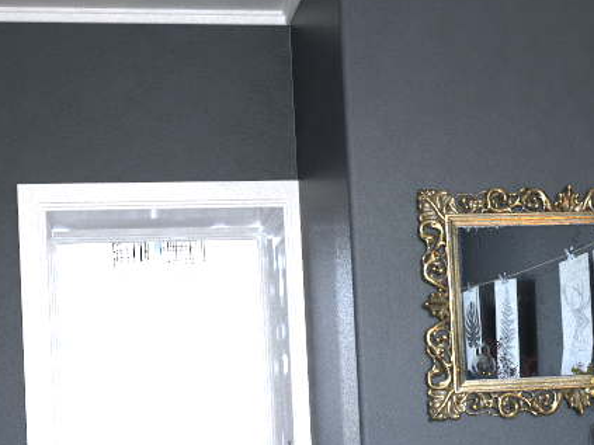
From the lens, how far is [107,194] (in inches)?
203

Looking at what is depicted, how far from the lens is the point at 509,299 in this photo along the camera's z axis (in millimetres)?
4154

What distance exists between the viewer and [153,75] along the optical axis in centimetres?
529

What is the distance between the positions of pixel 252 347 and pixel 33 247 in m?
4.74

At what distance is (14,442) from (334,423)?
4.43ft

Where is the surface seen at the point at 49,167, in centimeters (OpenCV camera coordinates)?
(-100, -22, 517)

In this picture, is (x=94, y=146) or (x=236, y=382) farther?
(x=236, y=382)

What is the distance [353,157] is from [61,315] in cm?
578

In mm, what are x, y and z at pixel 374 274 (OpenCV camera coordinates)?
(256, 172, 4121)

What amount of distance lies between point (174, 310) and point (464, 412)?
5.79 m

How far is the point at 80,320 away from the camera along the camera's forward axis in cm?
954

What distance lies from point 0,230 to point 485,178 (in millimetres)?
2029

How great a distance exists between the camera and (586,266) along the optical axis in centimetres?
421

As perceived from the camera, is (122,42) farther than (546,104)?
Yes

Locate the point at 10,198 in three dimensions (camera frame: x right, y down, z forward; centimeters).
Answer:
(-115, -9, 513)

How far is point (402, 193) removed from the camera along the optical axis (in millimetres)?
4179

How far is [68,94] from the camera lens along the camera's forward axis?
523 cm

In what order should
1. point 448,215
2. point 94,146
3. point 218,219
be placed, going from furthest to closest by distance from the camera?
point 218,219 → point 94,146 → point 448,215

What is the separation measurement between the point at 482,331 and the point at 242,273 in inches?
227

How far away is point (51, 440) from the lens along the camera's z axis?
4.98 meters

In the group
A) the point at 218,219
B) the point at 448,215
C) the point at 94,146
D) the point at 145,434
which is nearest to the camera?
the point at 448,215

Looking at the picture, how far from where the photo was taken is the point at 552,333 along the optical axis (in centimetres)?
416

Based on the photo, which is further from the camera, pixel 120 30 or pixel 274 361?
pixel 274 361
